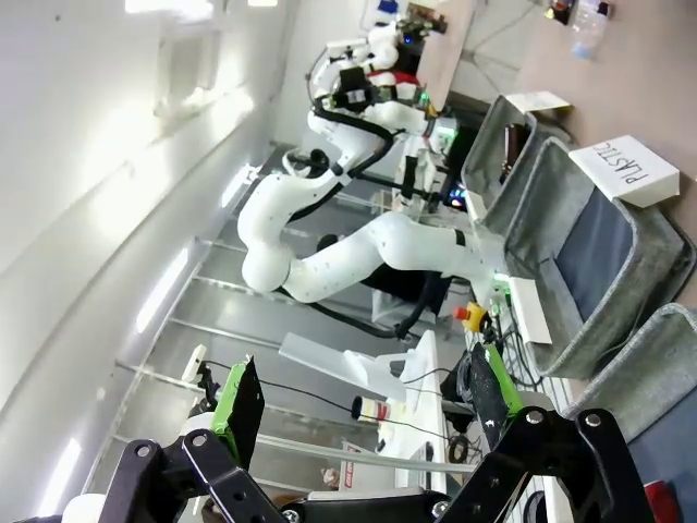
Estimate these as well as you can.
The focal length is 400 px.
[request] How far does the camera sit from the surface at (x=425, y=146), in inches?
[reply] 67.7 in
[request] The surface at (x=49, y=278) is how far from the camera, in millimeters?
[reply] 1918 mm
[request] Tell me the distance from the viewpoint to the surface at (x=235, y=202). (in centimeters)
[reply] 458.3 cm
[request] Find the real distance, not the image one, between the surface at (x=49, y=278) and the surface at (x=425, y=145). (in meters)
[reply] 2.217 m
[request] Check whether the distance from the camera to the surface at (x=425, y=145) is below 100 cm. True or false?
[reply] false
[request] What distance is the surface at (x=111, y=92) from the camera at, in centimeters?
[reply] 210.6 cm
